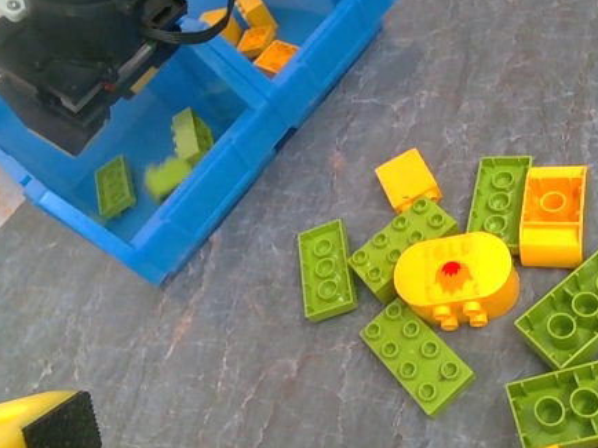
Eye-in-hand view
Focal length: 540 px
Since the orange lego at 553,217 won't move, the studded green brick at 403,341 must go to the right in the image to meet it.
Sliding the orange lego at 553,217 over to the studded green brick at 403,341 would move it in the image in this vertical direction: down.
